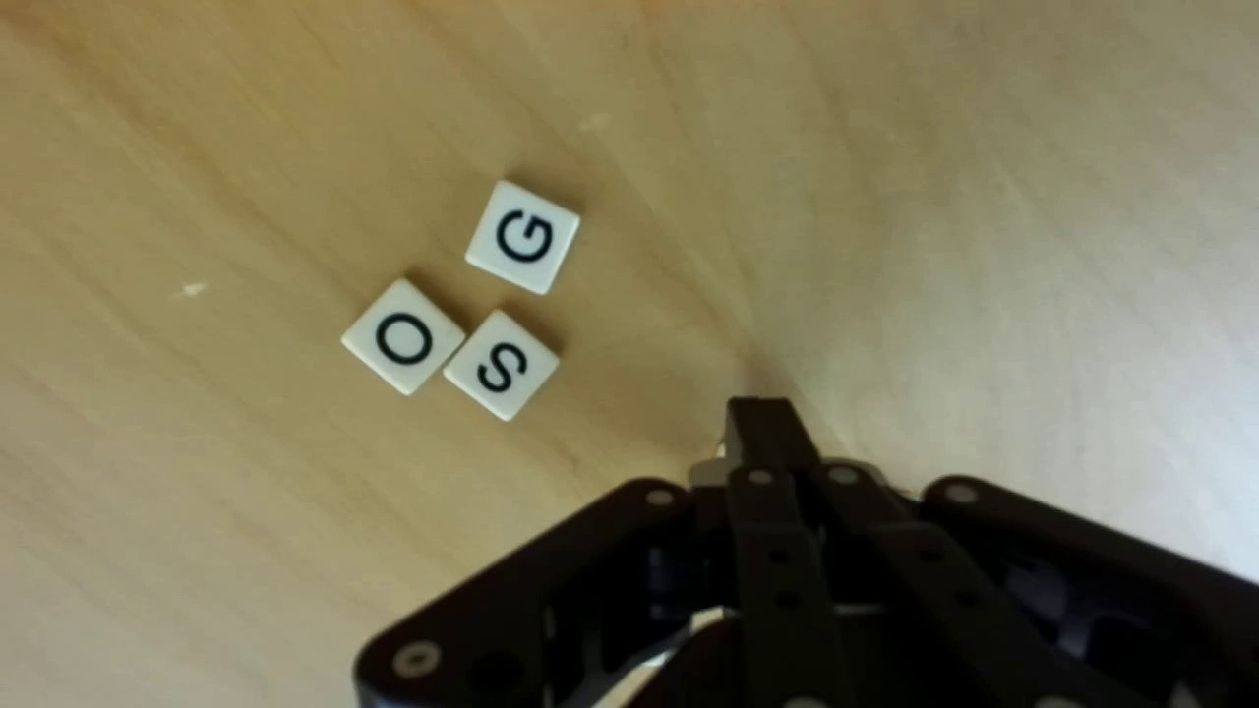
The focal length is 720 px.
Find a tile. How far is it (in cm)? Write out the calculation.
Position in the image: (404, 337)
Opposite edges: (369, 306), (437, 369)
Size in pixels = sqrt((437 - 369)^2 + (369 - 306)^2) = 93 px
Physical size ≈ 1.9 cm
Depth = focal length * physical size / size in pixels = 720 * 1.9 / 93 = 14.7 cm
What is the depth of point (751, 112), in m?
0.157
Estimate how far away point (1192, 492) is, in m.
0.208
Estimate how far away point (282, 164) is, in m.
0.143
